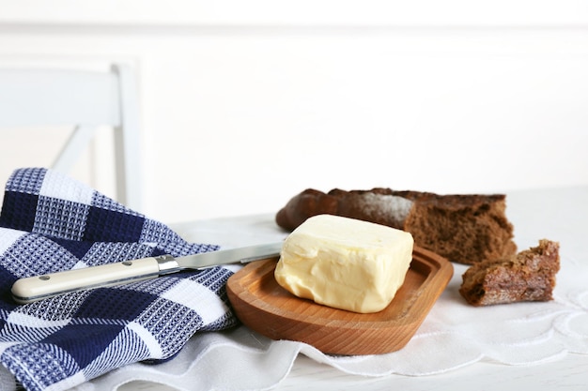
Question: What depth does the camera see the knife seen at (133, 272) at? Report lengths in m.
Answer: ~0.847 metres

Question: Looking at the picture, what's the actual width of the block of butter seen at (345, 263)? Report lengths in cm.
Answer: ~6.4 centimetres

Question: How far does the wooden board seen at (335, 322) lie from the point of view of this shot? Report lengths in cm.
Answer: ~78.4 centimetres

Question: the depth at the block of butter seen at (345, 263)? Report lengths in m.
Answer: ~0.815 metres

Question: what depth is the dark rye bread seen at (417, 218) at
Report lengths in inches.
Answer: ~39.9 inches

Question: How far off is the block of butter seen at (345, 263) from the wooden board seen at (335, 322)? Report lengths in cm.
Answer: ~4.9 centimetres

